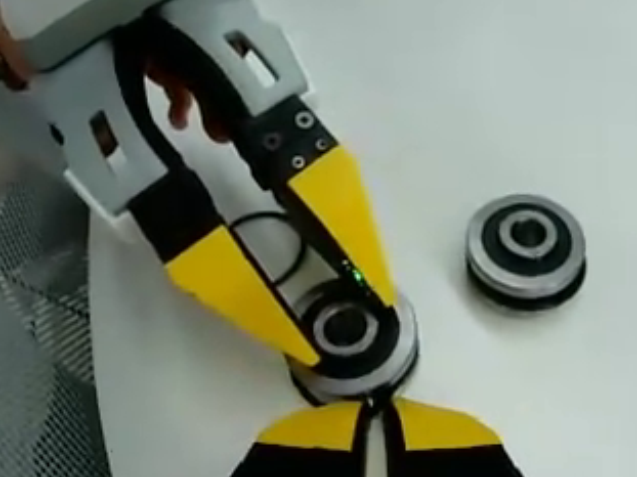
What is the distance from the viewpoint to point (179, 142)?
0.813 ft

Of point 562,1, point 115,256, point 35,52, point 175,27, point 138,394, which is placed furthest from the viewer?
point 562,1

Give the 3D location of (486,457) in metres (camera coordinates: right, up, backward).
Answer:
(0.031, -0.045, -0.074)

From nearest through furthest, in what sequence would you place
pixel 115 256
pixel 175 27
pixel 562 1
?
1. pixel 175 27
2. pixel 115 256
3. pixel 562 1

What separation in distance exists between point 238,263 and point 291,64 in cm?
6.3

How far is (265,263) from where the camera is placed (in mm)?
173

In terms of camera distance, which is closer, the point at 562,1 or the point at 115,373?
the point at 115,373

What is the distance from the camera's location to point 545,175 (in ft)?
0.55

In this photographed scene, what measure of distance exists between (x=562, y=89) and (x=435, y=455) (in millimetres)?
210

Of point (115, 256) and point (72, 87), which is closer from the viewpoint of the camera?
point (72, 87)

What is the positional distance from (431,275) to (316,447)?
8.5 centimetres

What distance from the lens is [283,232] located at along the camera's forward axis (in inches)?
7.13

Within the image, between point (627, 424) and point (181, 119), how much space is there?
0.22 m

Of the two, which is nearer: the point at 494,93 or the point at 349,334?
the point at 349,334

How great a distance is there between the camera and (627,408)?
10.0cm

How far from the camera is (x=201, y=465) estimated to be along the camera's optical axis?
12.5cm

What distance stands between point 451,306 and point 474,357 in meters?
0.02

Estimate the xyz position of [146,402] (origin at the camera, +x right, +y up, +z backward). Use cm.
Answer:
(-6.5, -6.1, -14.4)

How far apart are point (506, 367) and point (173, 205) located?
0.11m

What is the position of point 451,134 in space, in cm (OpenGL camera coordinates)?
(6.4, 5.0, -19.7)

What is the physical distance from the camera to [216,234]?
113 mm

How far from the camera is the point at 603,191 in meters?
0.15

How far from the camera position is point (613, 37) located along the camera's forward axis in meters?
0.23
